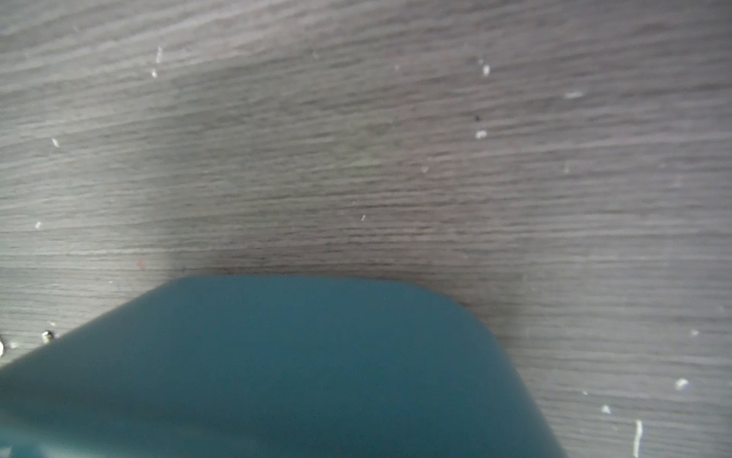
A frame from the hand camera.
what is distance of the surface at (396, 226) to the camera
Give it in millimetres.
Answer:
80 millimetres.
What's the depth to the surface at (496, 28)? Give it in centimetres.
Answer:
6.0 centimetres.
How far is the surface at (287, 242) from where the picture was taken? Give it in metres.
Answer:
0.092 metres.
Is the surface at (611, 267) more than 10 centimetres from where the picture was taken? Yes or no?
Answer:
No.
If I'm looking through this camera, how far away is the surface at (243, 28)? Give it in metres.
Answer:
0.073 metres.
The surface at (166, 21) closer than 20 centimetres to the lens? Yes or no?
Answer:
Yes.
